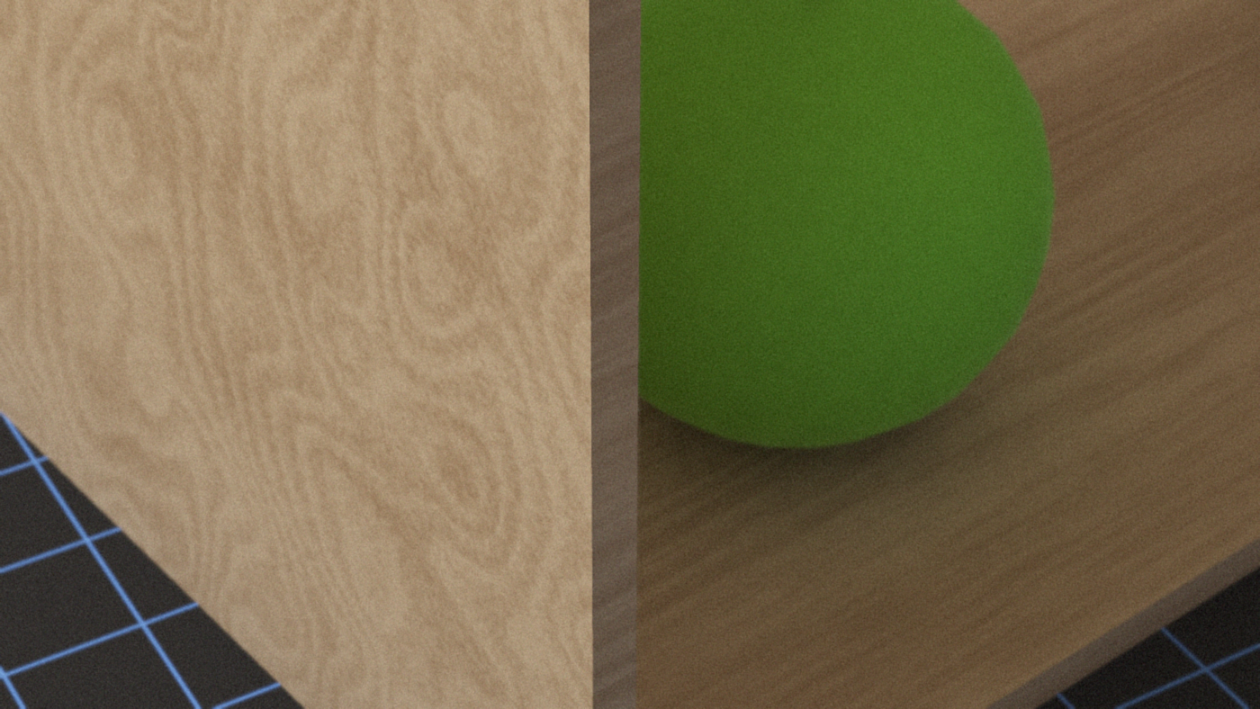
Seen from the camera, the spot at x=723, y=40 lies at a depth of 41.7 centimeters.
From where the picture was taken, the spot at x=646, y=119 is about 41.6 centimeters away.
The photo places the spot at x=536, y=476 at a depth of 33.4 centimeters.
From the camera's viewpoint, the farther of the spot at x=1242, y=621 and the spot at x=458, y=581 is the spot at x=1242, y=621.
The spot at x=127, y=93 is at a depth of 38.3 centimeters.
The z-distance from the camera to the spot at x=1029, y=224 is 42.5 centimeters.
